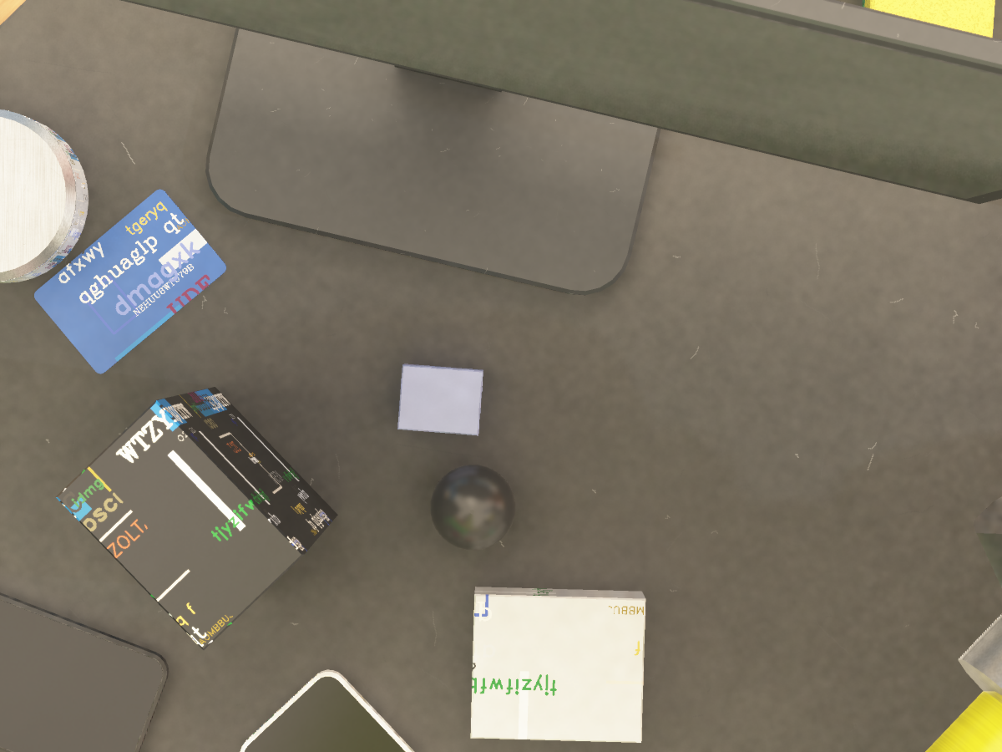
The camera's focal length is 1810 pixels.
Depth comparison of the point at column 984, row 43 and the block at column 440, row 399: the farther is the block at column 440, row 399.
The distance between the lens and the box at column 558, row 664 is 901 mm.
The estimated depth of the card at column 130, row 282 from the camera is 921 mm.
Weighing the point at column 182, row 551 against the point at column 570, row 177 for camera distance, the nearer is the point at column 182, row 551.
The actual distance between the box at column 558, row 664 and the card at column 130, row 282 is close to 290 mm.
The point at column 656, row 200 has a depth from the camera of 920 mm.
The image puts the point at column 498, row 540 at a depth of 896 mm.
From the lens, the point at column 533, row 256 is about 911 mm away.
